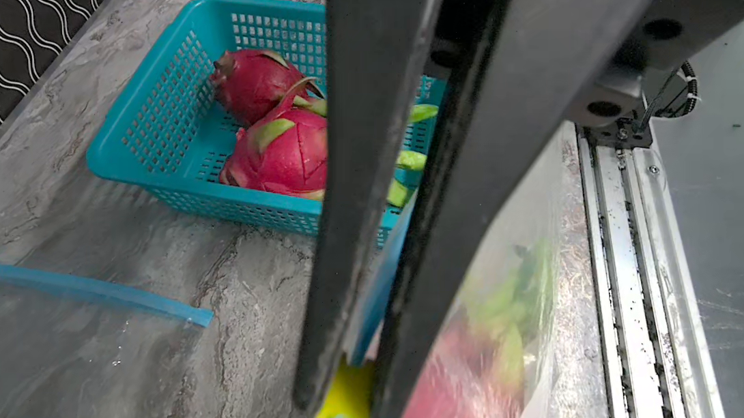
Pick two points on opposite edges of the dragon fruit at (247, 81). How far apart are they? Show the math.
Actual size ~ 8.1 cm
Edge pixels: (223, 106), (277, 53)
Apparent size = sqrt((277 - 223)**2 + (106 - 53)**2) = 76 px
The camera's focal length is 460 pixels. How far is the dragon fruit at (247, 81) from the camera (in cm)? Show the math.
Distance from the camera = focal length * actual size / apparent size = 460 * 8.1 / 76 = 49.0 cm
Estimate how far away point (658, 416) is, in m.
0.376
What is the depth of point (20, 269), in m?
0.466
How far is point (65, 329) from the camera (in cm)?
43.1
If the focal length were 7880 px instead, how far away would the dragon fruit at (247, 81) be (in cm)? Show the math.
Distance from the camera = focal length * actual size / apparent size = 7880 * 8.1 / 76 = 839.8 cm
